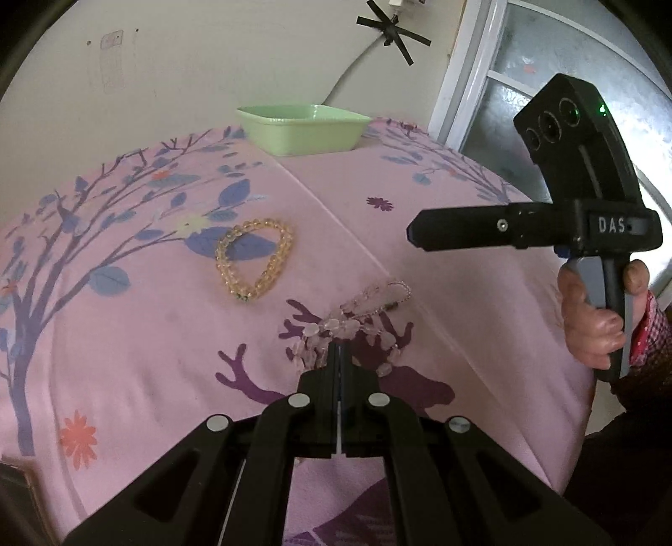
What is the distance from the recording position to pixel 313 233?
0.640 ft

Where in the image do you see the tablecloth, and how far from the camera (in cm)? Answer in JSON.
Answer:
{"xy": [462, 303], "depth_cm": 17.5}

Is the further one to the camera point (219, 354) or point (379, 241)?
point (379, 241)

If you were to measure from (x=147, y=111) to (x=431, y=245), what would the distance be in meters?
0.430

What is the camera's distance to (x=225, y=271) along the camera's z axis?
156mm

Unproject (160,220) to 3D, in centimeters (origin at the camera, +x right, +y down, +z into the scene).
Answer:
(-15.2, -5.7, 18.0)

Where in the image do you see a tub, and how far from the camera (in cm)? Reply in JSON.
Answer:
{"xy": [303, 130], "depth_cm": 27.3}

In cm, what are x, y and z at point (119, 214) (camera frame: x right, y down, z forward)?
(-21.2, -7.0, 17.8)

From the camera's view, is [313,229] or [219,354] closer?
[219,354]

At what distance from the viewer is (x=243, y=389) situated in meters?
0.111

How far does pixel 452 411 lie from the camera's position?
120 millimetres

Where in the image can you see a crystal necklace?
(348,325)

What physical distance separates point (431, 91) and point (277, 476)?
794 millimetres

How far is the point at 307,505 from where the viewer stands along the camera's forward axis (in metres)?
0.081

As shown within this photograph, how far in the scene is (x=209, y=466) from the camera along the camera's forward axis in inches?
1.93

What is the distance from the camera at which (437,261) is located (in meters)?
0.200

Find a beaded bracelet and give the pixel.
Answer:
(254,262)

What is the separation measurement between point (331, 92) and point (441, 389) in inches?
20.67

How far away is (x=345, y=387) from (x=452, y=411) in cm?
7.7

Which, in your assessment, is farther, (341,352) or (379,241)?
(379,241)

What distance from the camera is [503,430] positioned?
0.371ft
